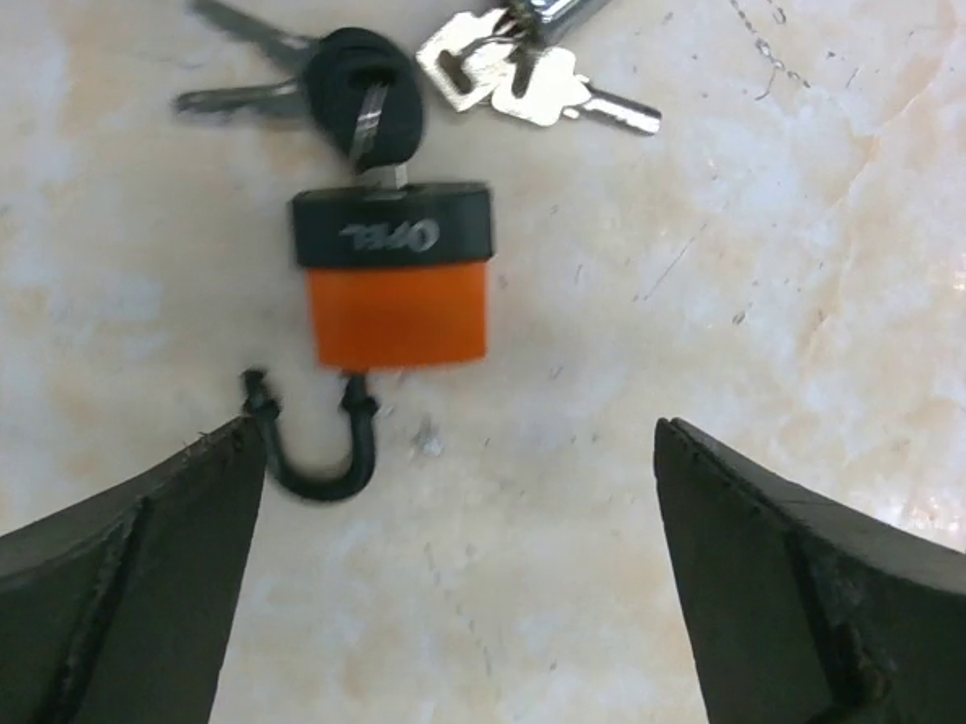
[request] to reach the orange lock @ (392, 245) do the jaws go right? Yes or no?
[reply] No.
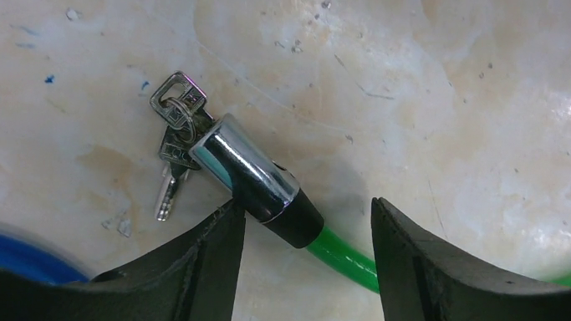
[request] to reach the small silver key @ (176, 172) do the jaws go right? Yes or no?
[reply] No.
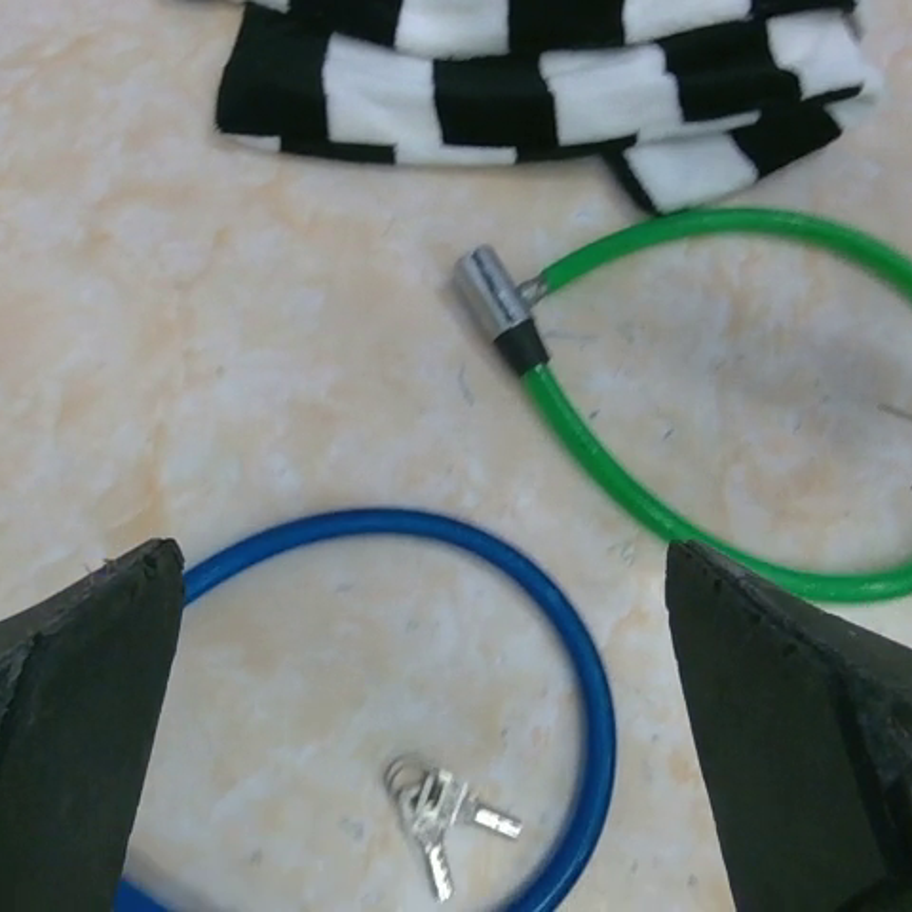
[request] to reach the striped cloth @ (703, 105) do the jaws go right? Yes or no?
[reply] Yes.
